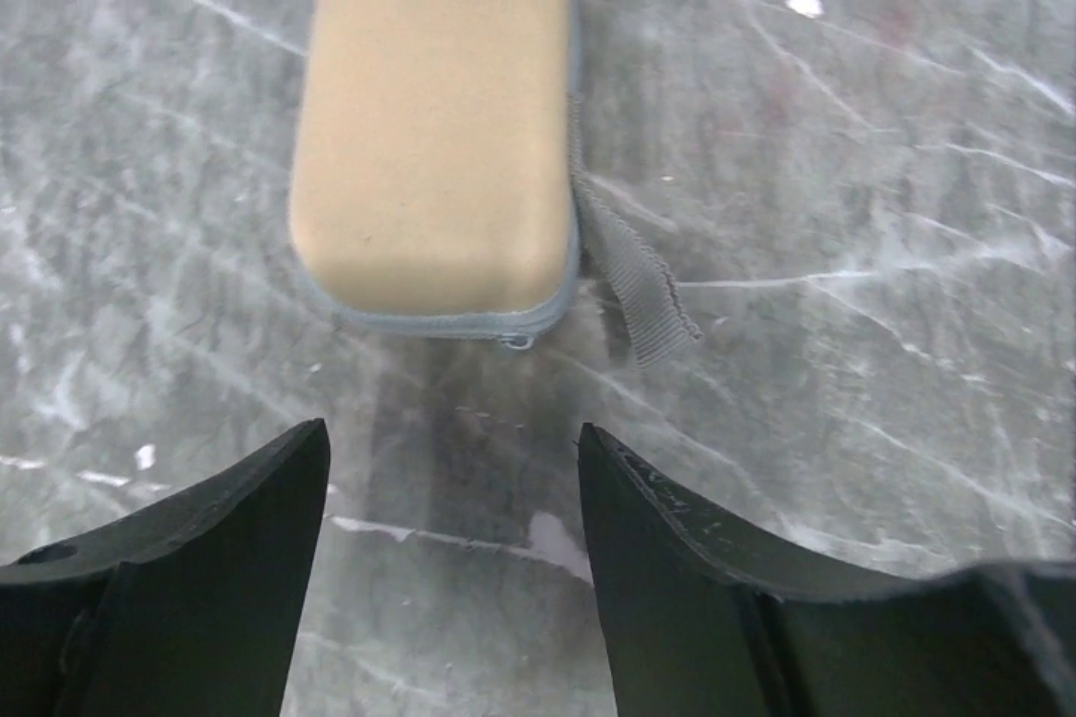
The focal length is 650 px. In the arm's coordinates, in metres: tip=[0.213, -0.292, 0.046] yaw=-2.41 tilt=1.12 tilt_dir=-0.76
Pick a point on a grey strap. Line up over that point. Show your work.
Grey strap: at (631, 284)
Going straight down, the gripper lands at: (478, 451)
Error right in the image ≈ 0.043 m
Error up in the image ≈ 0.042 m
Image right, in the arm's axes = (cos(yaw), sin(yaw)) = (cos(-2.41), sin(-2.41)) = (-0.744, -0.668)
Image up, in the arm's axes = (-sin(yaw), cos(yaw)) = (0.668, -0.744)
Move = error right × image right + error up × image up = 0.043 × (-0.744, -0.668) + 0.042 × (0.668, -0.744) = (-0.004, -0.060) m
Target = tip + move = (0.213, -0.292) + (-0.004, -0.060) = (0.209, -0.352) m
Distance to move = √((-0.004)² + (-0.060)²) = 0.060 m
Already lined up (within 0.02 m)? 0.060 ≥ 0.02, so no
